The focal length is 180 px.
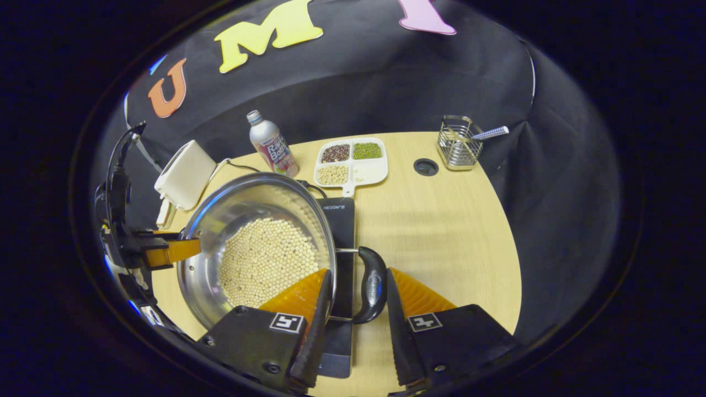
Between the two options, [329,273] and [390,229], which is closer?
[329,273]

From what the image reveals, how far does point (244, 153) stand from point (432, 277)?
75.9 cm

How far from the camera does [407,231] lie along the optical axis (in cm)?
26.2

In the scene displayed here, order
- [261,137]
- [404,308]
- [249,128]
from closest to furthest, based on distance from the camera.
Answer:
1. [404,308]
2. [261,137]
3. [249,128]

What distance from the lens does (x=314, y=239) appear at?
8.00 inches

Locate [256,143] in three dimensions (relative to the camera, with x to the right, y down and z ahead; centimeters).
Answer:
(-19.4, -13.3, 29.5)

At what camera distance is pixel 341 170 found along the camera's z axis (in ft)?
1.18

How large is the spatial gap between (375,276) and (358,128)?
0.52 m

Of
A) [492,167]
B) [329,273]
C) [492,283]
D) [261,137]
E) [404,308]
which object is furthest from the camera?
[492,167]

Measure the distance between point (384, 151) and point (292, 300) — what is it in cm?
34.8

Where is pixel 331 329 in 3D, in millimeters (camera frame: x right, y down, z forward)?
(-27, 172, 158)

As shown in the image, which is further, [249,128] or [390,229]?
[249,128]

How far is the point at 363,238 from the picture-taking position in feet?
0.88

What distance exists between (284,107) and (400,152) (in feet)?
1.26

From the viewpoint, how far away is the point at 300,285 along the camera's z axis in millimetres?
111

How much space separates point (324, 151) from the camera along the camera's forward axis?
42.0cm

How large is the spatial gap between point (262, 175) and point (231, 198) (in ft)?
0.24

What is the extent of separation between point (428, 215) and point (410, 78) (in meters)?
0.42

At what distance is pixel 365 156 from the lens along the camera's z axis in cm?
37.0

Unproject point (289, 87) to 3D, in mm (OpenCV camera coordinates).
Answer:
(-186, -375, 381)

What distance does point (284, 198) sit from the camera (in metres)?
0.21

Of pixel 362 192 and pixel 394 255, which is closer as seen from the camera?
pixel 394 255

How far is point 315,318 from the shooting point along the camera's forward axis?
0.07 metres
